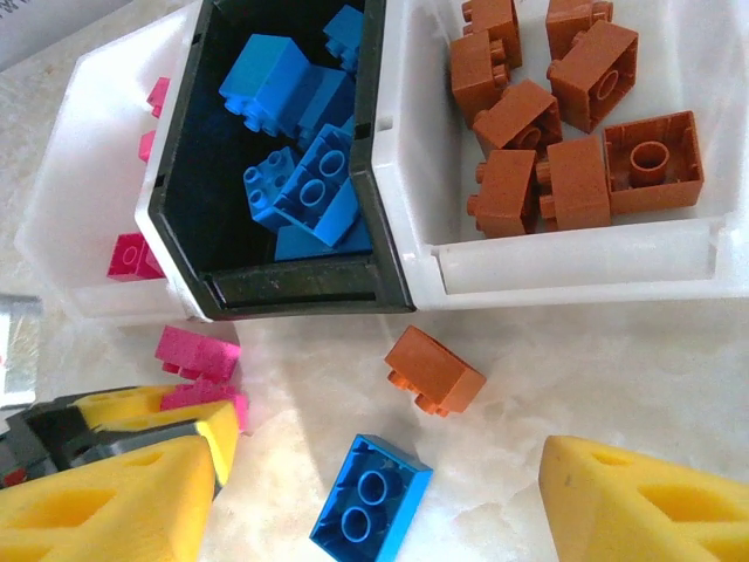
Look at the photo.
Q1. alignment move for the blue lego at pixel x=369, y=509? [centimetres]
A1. Left: 0.3cm, down: 9.1cm.

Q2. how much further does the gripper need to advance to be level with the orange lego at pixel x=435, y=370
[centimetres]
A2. About 8.1cm.

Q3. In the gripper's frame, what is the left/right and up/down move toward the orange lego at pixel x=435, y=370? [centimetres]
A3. Right: 2.4cm, down: 3.7cm.

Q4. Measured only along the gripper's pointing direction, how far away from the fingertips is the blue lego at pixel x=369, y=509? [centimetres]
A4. About 6.0cm.

